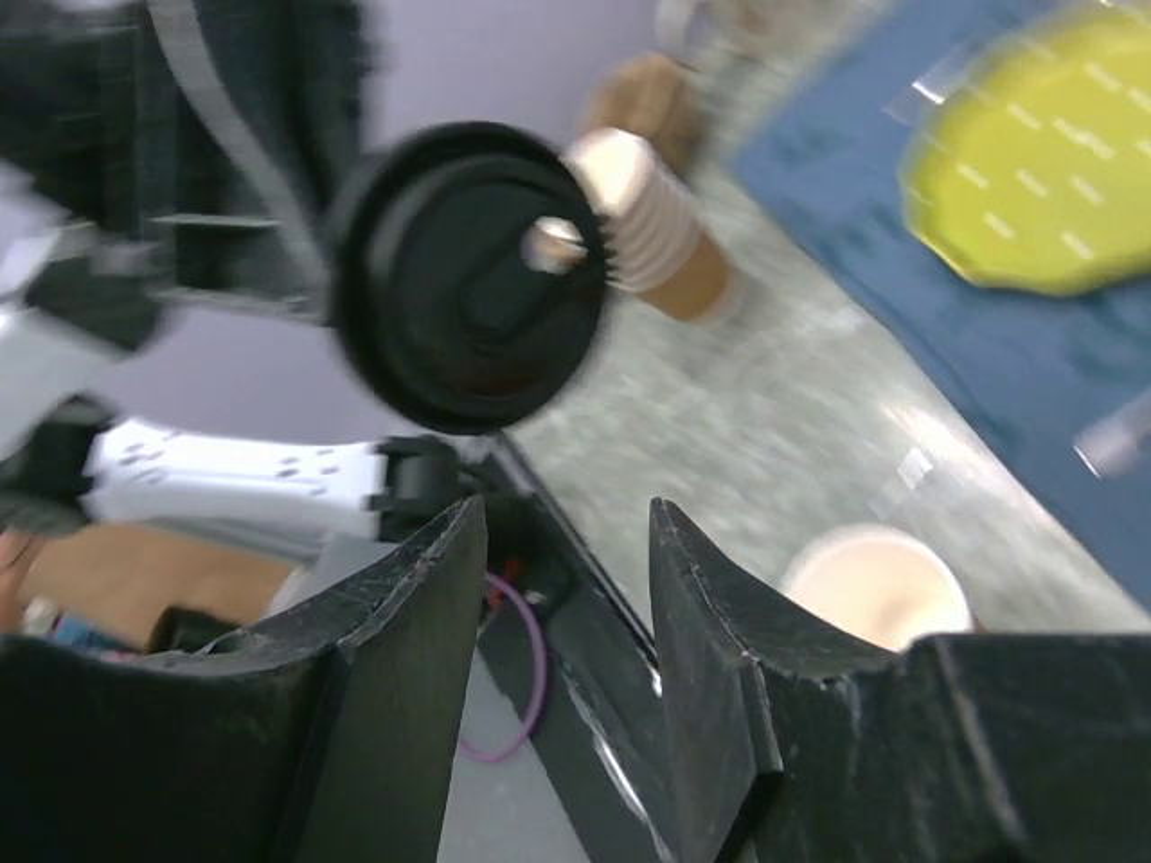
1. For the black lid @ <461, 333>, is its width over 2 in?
yes
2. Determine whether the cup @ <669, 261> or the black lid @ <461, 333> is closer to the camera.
the black lid
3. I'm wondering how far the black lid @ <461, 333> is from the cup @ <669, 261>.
approx. 34.7 cm
